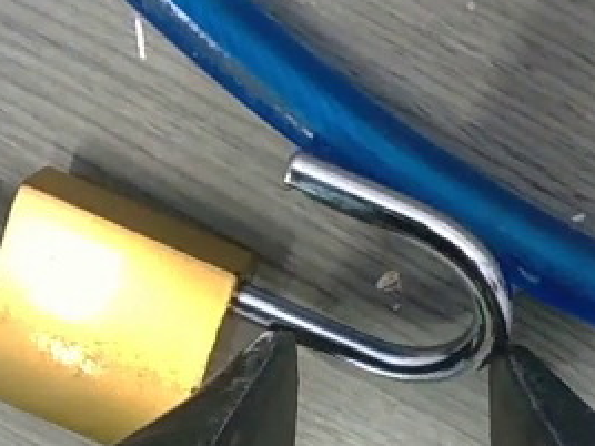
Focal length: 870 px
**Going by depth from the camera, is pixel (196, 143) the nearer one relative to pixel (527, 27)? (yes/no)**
no

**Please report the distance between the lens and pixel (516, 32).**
12.4 cm from the camera.

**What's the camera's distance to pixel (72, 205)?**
I'd estimate 14.7 cm.

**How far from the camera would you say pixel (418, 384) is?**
Approximately 15.5 cm.

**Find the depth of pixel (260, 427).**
Approximately 11.3 cm.

